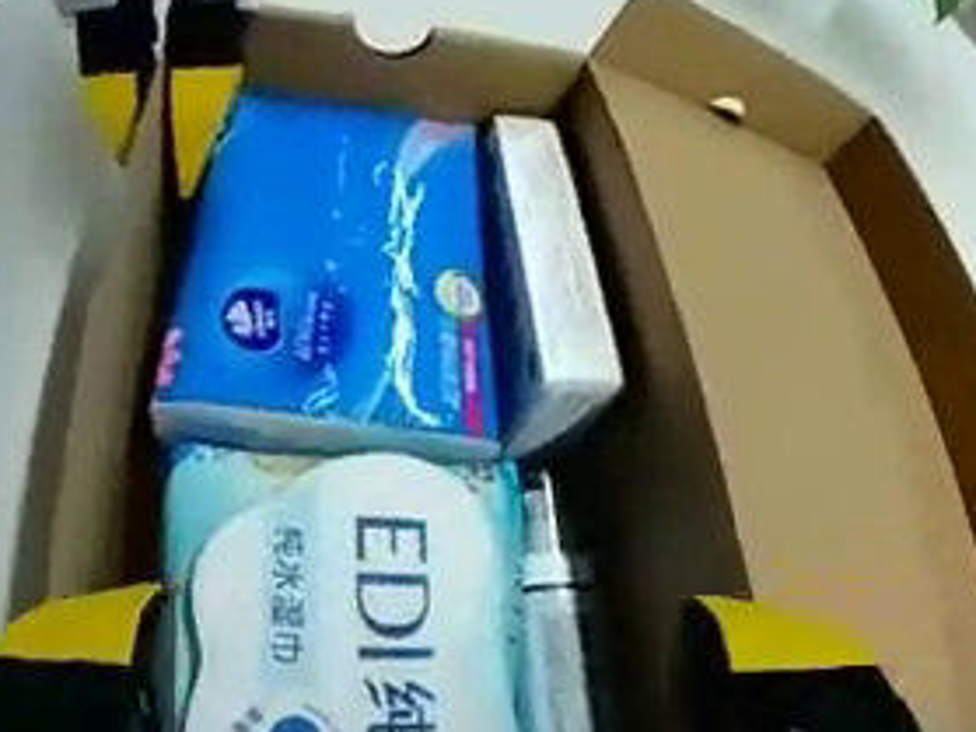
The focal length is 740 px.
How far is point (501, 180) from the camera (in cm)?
25.7
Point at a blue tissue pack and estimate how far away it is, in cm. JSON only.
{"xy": [330, 313], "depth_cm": 20.8}
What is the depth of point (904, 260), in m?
0.270
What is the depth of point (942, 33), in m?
0.819
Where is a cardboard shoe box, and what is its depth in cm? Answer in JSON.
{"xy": [820, 450], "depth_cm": 19.3}
